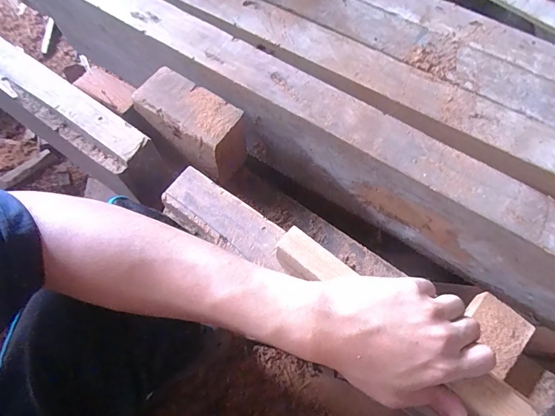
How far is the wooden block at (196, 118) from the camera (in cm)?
41.9
